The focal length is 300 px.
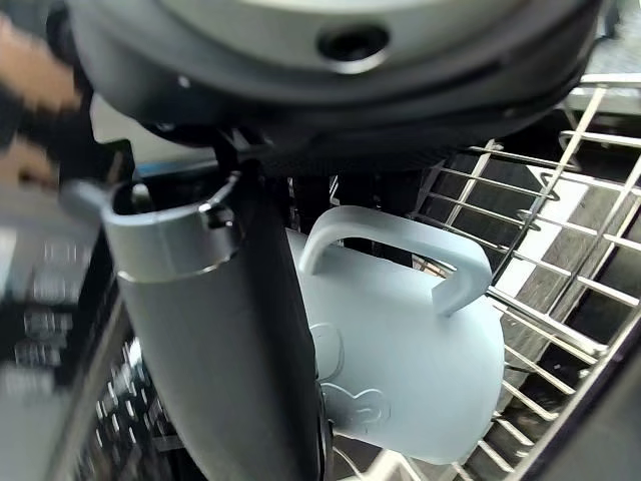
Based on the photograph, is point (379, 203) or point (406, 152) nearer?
point (406, 152)

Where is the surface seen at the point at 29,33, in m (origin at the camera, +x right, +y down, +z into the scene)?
(-0.118, -0.089, 0.121)

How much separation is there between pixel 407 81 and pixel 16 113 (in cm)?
17.1

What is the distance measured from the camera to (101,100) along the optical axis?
0.055 meters

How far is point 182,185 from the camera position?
5.8 cm

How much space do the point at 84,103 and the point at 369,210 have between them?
145 millimetres

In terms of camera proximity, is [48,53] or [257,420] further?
[48,53]

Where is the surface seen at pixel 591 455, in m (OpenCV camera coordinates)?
(0.168, 0.125, 0.182)

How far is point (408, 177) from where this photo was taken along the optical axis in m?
0.140

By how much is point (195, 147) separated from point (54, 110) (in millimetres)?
133

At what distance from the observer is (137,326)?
64 millimetres

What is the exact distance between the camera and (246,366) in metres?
0.066

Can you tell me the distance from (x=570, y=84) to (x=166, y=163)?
0.074 m

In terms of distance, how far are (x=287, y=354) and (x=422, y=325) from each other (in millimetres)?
63

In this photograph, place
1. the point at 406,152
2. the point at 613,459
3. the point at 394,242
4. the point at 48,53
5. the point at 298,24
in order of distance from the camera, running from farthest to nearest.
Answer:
the point at 613,459
the point at 48,53
the point at 394,242
the point at 406,152
the point at 298,24

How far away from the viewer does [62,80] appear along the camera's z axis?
135 millimetres

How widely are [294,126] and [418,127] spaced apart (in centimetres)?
2.3

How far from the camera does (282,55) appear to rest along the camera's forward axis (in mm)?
44

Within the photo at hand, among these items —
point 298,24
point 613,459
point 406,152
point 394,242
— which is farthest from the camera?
point 613,459

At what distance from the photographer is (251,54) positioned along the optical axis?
0.044 meters

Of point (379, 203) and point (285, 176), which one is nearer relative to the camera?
point (285, 176)

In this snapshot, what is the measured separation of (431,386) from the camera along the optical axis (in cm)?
11.3

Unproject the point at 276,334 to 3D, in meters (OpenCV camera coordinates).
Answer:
(-0.009, 0.018, 0.067)
